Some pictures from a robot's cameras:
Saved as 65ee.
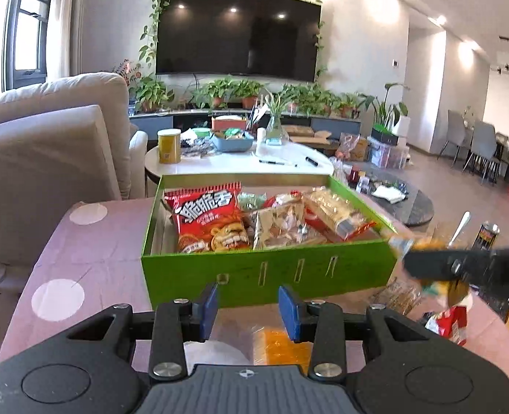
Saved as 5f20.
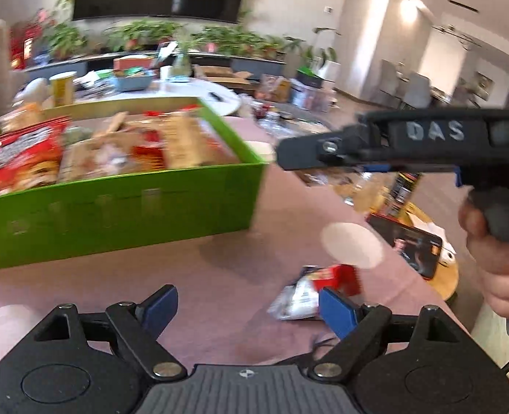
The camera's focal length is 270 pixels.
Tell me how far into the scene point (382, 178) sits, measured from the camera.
0.454 m
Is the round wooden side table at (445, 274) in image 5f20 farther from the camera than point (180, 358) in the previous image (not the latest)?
yep
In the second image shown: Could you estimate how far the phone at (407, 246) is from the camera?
0.373 m
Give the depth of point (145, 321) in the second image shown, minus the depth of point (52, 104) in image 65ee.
-0.308 m
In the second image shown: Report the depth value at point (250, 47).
2.309 m
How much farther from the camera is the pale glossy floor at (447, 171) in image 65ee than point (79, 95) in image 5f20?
2.381 m
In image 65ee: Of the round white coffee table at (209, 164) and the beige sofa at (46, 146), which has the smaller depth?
the beige sofa
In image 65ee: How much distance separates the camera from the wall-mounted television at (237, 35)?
2.134 m
